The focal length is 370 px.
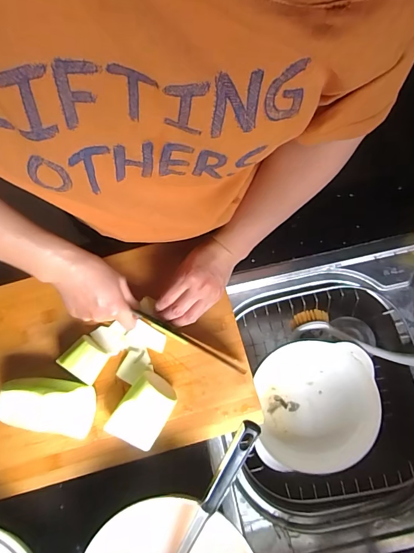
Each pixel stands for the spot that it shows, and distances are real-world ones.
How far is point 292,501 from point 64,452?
0.33 meters

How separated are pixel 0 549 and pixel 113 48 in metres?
0.53

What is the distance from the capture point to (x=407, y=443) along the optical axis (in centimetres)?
52.8

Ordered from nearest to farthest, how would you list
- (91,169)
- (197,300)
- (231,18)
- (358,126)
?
(231,18)
(91,169)
(358,126)
(197,300)

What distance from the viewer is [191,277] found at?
17.98 inches

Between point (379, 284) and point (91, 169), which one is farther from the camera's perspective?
point (379, 284)

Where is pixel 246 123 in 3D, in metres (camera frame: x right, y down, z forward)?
(0.028, -0.109, 0.266)

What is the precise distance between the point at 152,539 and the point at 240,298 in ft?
1.10

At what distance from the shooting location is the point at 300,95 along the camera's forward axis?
0.866 feet

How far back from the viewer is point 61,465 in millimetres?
487

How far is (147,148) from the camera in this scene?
286 millimetres

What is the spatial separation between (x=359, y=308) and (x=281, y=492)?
323 millimetres

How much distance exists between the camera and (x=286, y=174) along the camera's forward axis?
43.6 centimetres

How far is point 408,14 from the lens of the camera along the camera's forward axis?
0.21m

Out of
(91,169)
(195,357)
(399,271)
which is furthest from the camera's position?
(399,271)

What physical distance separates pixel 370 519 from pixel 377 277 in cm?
33.7

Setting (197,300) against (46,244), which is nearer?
(46,244)

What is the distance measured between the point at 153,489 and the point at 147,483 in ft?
0.04

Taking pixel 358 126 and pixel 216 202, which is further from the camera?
pixel 216 202

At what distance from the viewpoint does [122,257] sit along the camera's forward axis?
1.825ft

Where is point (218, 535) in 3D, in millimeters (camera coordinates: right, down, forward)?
(13, 290, 407)

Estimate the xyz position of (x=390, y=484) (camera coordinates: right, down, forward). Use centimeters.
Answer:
(25.9, 29.2, 51.4)

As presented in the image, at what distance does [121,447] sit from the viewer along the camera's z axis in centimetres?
49.6
